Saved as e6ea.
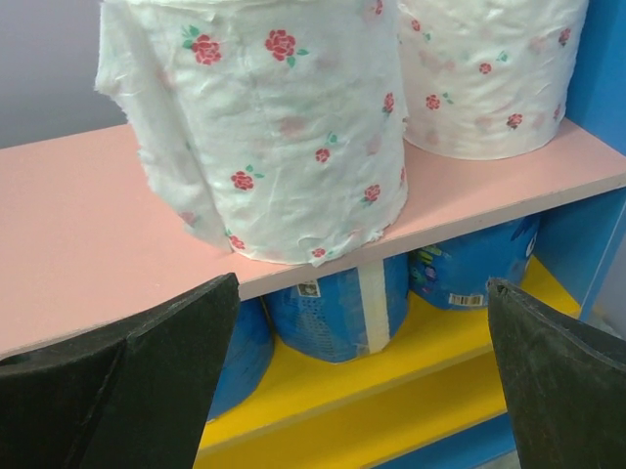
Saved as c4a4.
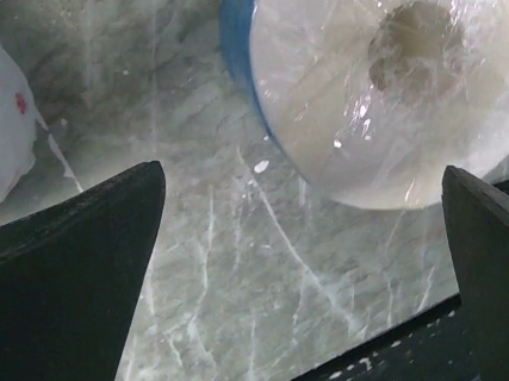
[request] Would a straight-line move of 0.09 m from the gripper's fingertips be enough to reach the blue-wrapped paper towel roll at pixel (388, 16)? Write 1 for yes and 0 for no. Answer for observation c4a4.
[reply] 1
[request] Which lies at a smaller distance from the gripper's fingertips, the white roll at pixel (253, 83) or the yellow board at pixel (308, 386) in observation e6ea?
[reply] white roll
